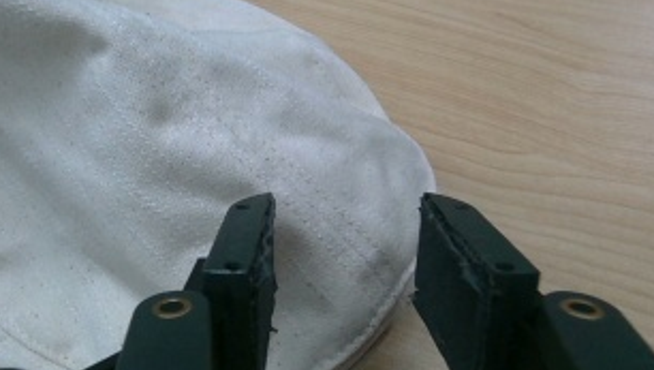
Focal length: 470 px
Which of these is closer to the viewer: pixel [315, 150] or pixel [494, 221]?
a: pixel [315, 150]
b: pixel [494, 221]
-> a
does the camera sit more than 12 centimeters from pixel [511, 90]
a: Yes
b: No
-> a
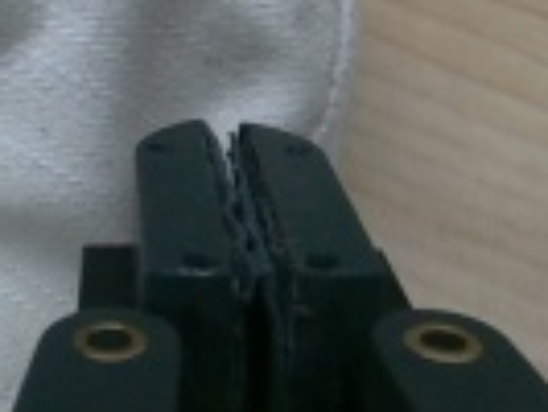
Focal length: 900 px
Which of these is closer to the viewer: pixel [525, 67] or pixel [220, 158]?
a: pixel [525, 67]
b: pixel [220, 158]
-> b
does the camera sit more than 4 centimeters from pixel [170, 282]
a: No
b: Yes
-> b
